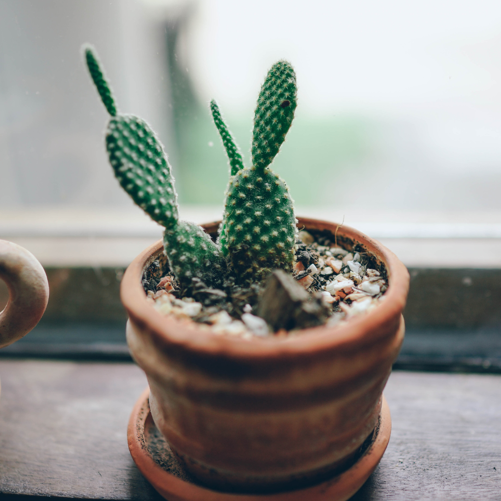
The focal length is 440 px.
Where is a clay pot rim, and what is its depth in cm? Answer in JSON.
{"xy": [268, 345], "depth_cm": 14.4}
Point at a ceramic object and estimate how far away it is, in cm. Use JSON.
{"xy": [267, 384], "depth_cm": 14.7}
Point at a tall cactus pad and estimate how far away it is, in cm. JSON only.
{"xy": [155, 188], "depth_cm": 17.7}
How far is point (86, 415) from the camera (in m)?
0.255
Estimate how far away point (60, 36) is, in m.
0.258
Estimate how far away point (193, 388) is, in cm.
15.3
